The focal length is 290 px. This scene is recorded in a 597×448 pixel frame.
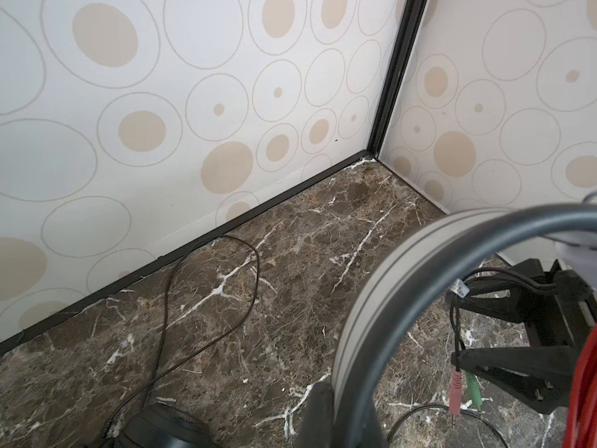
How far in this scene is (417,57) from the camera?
62.3 cm

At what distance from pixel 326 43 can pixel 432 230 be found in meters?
0.54

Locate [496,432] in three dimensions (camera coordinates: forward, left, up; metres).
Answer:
(0.390, -0.299, -0.294)

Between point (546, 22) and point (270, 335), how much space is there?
65.3cm

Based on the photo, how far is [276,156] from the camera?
0.62m

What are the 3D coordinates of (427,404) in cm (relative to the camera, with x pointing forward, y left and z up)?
(41.1, -19.9, -25.9)

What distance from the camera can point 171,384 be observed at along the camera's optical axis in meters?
0.43

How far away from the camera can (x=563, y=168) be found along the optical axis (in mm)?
479

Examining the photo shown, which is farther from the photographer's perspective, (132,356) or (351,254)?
(351,254)

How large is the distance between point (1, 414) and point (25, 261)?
17.7 cm

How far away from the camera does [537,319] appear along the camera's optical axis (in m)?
0.22

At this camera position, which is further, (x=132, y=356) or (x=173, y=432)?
(x=132, y=356)

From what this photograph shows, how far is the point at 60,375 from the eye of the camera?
0.44 m

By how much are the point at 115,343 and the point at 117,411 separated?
0.09 meters

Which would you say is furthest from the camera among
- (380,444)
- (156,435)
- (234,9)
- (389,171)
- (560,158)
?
(389,171)

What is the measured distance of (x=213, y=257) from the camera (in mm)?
558

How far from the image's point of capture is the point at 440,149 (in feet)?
2.19

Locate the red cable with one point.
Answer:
(591, 377)
